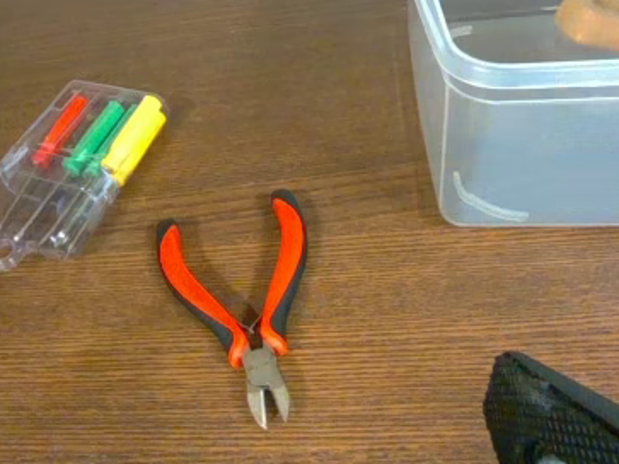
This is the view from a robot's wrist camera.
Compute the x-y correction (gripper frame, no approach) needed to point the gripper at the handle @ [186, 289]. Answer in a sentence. Go 18 millimetres left and 74 millimetres down.
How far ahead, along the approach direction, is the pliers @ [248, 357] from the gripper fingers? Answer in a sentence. It's 98 millimetres.
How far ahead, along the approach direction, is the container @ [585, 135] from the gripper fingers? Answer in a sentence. It's 103 millimetres.
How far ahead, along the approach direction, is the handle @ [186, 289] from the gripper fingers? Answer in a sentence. It's 129 millimetres.
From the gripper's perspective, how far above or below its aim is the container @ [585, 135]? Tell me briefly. 7 millimetres up.
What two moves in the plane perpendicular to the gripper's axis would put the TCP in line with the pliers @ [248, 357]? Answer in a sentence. Go 9 millimetres right and 85 millimetres down.
